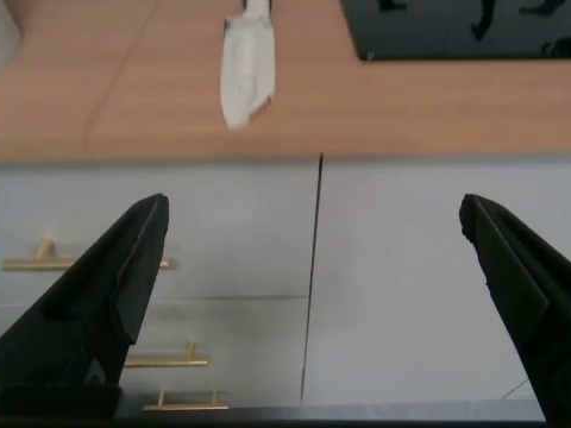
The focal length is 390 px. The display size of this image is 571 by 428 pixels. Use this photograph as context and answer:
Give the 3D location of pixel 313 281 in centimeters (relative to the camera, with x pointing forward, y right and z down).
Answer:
(43.0, 3.1, 7.4)

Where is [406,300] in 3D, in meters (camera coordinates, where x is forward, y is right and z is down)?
(0.477, 0.149, 0.106)

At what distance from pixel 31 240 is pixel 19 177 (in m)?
0.090

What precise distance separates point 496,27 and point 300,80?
0.206m

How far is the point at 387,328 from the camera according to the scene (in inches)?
21.72

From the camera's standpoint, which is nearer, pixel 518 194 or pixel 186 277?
pixel 518 194

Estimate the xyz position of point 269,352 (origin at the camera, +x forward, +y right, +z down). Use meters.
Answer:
(0.615, -0.025, 0.219)

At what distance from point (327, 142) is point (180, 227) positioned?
6.28 inches

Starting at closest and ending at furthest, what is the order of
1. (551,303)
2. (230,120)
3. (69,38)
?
(551,303), (230,120), (69,38)

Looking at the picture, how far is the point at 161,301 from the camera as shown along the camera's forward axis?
45.4 cm

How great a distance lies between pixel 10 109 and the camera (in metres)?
0.262

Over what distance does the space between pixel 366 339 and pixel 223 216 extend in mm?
358

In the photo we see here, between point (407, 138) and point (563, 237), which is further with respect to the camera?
point (563, 237)

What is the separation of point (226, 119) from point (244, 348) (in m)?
0.436

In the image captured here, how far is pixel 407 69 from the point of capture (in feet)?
1.001

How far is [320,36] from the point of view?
0.338 metres

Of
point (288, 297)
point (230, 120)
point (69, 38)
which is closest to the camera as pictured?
point (230, 120)

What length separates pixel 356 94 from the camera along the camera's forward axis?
283 millimetres

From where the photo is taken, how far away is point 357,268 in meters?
0.413

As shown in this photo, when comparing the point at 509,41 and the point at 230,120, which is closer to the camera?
the point at 230,120

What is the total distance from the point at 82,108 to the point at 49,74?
0.189ft

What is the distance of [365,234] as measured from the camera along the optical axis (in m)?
0.362

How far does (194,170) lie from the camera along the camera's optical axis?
0.287 m
